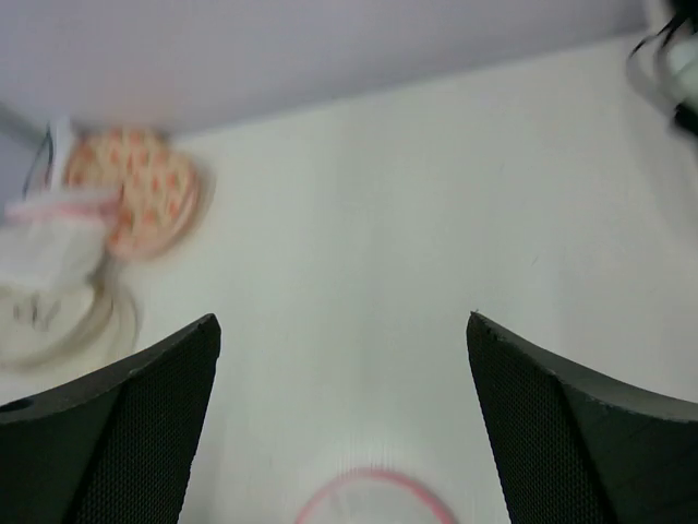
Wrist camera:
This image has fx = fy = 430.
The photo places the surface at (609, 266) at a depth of 0.385 m.
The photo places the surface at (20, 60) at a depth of 0.684 m.
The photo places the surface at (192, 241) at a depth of 0.600 m.
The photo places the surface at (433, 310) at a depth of 0.431 m.
